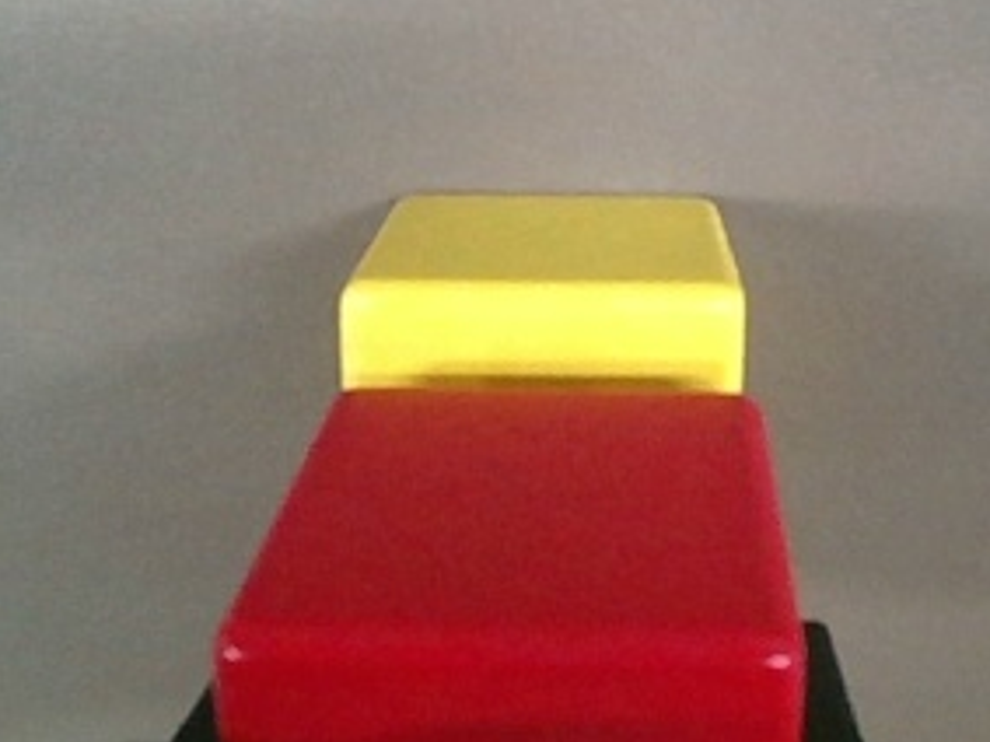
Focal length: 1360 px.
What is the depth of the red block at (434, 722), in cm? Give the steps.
Physical size ≈ 5.0 cm
Opposite edges: (222, 722), (799, 722)
Apparent size = 799 − 222 = 577 px
Distance from the camera = focal length × physical size ÷ apparent size = 1360 × 5.0 ÷ 577 = 11.8 cm
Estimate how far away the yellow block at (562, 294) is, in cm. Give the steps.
Physical size ≈ 5.0 cm
Opposite edges: (344, 294), (743, 294)
Apparent size = 743 − 344 = 399 px
Distance from the camera = focal length × physical size ÷ apparent size = 1360 × 5.0 ÷ 399 = 17.0 cm
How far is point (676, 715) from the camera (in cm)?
11.7
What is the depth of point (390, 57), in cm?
21.1
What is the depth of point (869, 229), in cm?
21.6
